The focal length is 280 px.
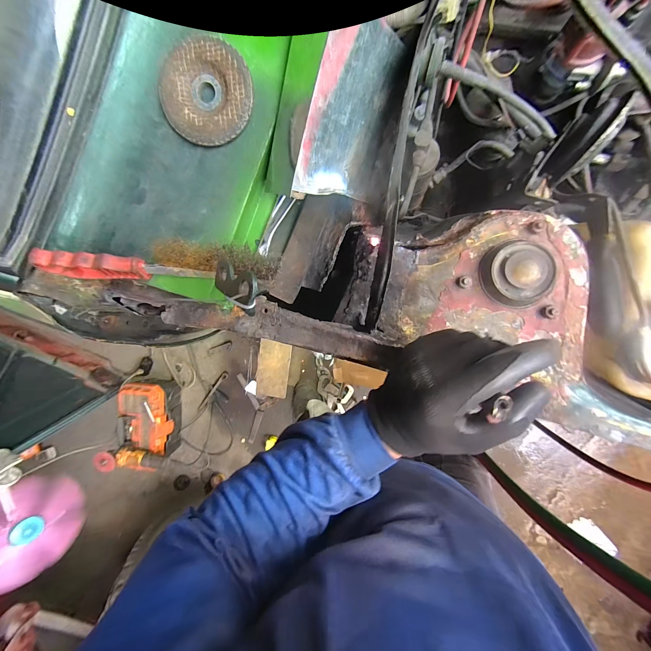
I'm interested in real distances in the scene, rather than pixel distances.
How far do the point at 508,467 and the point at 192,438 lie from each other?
152.4 cm

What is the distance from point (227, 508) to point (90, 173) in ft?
1.13

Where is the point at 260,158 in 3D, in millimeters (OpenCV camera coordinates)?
(-62, -158, 266)

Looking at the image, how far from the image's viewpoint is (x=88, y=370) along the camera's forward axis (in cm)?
134.2

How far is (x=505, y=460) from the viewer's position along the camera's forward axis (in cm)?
129.3

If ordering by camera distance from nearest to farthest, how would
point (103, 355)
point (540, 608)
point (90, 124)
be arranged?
point (540, 608) < point (90, 124) < point (103, 355)

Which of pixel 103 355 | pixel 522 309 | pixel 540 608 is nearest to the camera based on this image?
pixel 540 608

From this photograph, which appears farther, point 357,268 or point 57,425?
point 57,425

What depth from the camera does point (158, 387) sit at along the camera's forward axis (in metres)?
1.26

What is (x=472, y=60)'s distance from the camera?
1.476 feet

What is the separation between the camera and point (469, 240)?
1.109 ft

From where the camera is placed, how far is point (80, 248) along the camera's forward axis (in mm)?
283

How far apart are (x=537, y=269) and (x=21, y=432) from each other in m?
1.74

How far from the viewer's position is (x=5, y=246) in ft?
0.91

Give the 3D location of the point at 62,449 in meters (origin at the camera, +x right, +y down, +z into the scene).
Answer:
(-1.462, 0.688, 1.563)

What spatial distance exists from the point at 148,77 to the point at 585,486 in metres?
1.92

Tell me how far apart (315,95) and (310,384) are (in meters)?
1.15

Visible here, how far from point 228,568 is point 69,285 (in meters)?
0.34

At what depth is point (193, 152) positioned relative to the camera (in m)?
0.27

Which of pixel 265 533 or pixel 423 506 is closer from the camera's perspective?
pixel 265 533

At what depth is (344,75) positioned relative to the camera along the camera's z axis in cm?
28.4

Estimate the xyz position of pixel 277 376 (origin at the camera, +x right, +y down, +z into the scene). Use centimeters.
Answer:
(-18.7, 19.8, 109.0)

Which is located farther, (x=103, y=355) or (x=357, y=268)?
(x=103, y=355)
